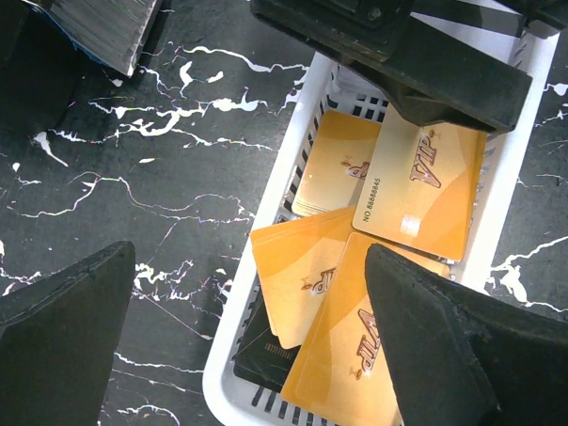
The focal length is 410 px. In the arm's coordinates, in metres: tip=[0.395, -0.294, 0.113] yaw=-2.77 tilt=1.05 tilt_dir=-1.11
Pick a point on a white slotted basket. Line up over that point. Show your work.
White slotted basket: pixel (243, 404)
Where the gripper would land: (264, 257)
Offset right in the picture ≈ -0.013 m
Offset up in the picture ≈ -0.072 m
Picture right, in the arm's axes = (cos(yaw), sin(yaw)) = (cos(-2.77), sin(-2.77)) = (-0.932, -0.363)
Picture up, in the arm's axes = (-sin(yaw), cos(yaw)) = (0.363, -0.932)
Move = offset right · picture right + offset up · picture up = -0.013 · (-0.932, -0.363) + (-0.072) · (0.363, -0.932) = (-0.014, 0.072) m
New position = tip + move = (0.395, -0.294) + (-0.014, 0.072) = (0.381, -0.222) m
Distance to move = √((-0.014)² + 0.072²) = 0.073 m
Lined up before the move (within 0.02 m)? 0.073 ≥ 0.02, so no
